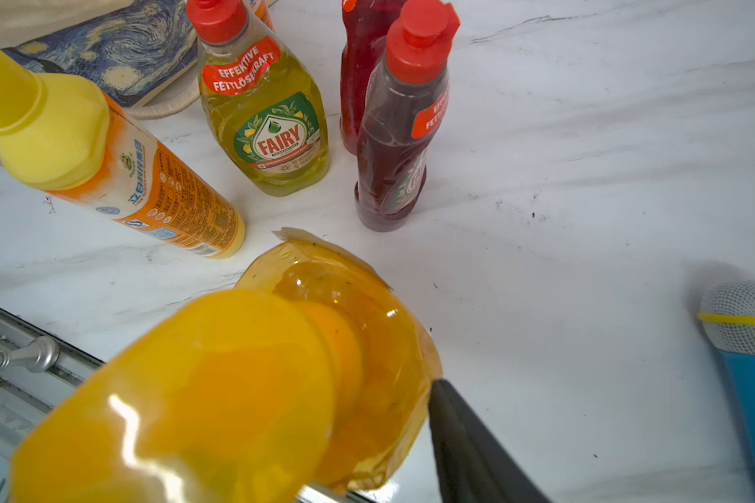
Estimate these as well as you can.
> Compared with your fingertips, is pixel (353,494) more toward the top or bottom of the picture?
bottom
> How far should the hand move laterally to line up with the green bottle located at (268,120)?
2.0 inches left
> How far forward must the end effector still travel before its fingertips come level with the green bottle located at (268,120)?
around 7.2 inches
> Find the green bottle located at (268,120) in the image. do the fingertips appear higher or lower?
lower
